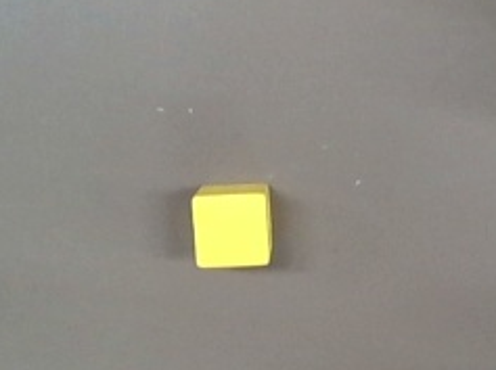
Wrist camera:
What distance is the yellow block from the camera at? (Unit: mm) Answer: 544
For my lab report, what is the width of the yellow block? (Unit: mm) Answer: 52
